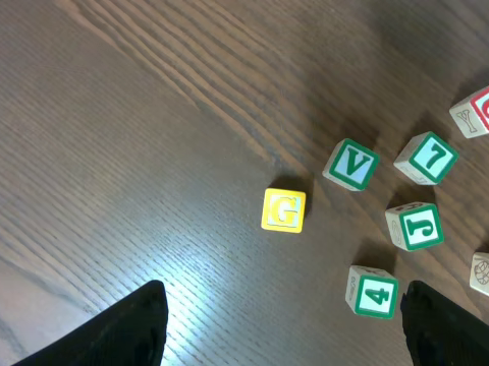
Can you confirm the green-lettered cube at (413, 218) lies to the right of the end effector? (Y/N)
Y.
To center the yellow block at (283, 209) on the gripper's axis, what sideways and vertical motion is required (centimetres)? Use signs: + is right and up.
(0.1, -5.2)
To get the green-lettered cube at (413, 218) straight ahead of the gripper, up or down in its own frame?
down
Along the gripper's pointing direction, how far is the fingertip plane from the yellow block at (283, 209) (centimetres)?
13.9
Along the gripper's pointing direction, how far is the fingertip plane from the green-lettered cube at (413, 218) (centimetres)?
14.0
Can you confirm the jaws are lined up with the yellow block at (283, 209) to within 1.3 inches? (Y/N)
N.
